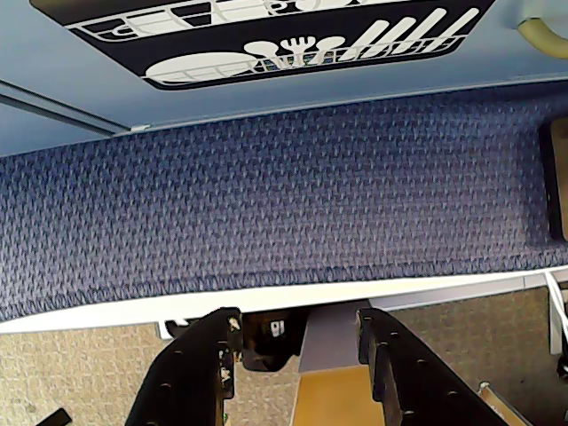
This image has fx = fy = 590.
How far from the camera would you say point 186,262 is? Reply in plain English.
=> The estimated depth of point 186,262 from the camera is 10.4 in.
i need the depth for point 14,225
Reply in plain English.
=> The image puts point 14,225 at a depth of 10.4 in.
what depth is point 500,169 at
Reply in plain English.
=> Looking through the camera, point 500,169 is about 10.2 in away.
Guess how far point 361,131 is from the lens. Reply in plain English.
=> The camera sees point 361,131 at a depth of 10.1 in.
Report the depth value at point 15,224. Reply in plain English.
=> The estimated depth of point 15,224 from the camera is 10.4 in.
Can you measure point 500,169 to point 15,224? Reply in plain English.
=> The real-world distance between point 500,169 and point 15,224 is approximately 8.9 in.
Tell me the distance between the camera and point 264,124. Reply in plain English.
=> In this image, the depth of point 264,124 is roughly 10.1 in.
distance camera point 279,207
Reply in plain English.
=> Relative to the camera, point 279,207 sits at a depth of 10.3 in.
